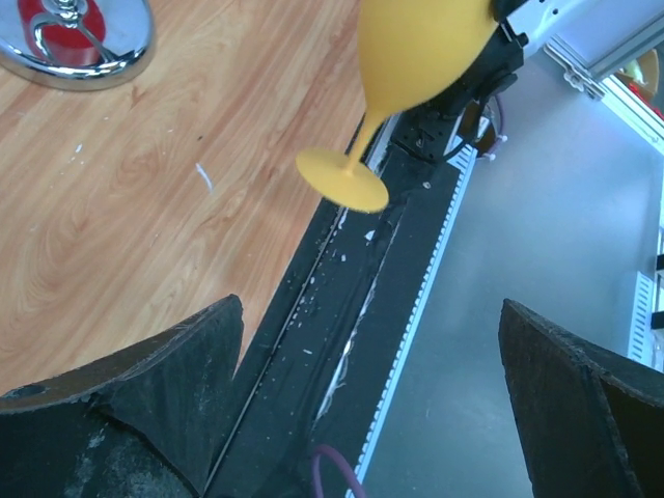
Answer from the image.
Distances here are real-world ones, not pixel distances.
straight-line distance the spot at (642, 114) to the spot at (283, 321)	79 centimeters
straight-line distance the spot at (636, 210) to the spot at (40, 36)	83 centimeters
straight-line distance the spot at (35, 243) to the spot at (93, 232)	4 centimeters
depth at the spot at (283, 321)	44 centimeters
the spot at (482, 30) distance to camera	24 centimeters
